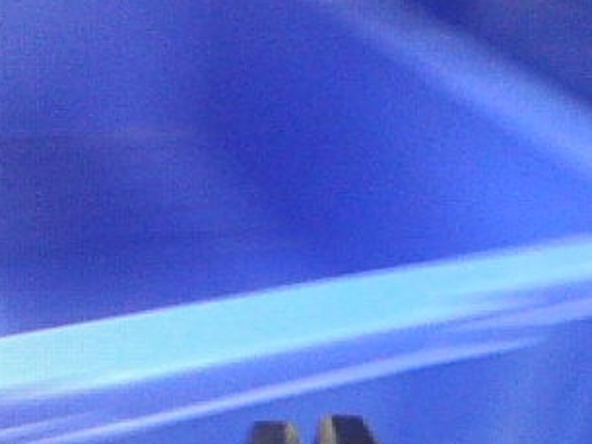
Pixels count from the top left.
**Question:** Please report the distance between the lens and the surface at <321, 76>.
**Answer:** 50.8 centimetres.

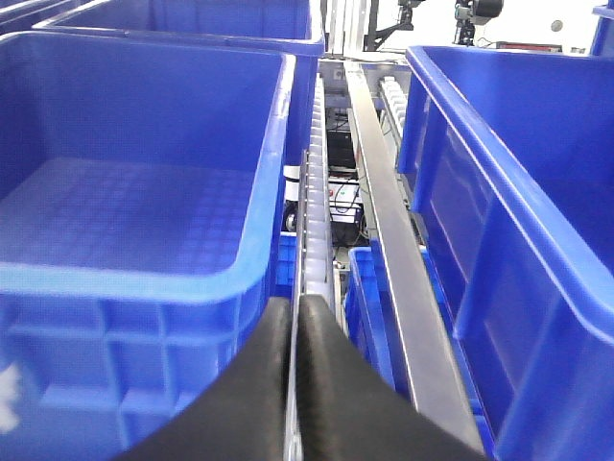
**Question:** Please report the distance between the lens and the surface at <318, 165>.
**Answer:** 67.8 centimetres.

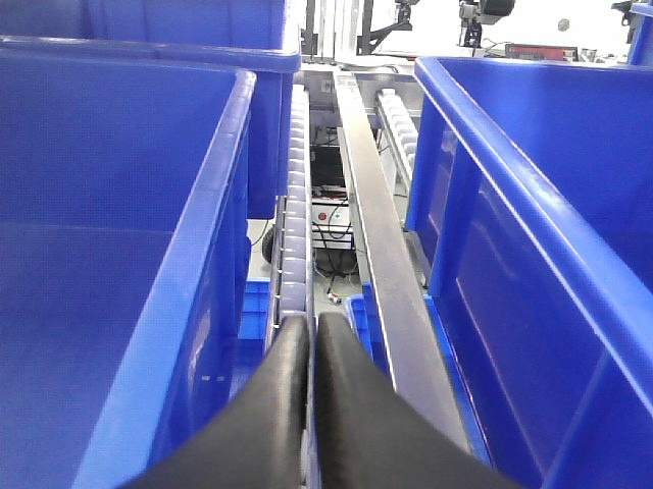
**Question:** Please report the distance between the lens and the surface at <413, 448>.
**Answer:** 6.6 centimetres.

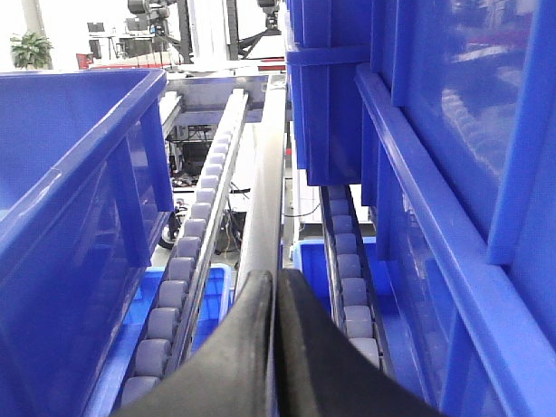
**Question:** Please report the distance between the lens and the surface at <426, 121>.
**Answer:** 30.3 centimetres.

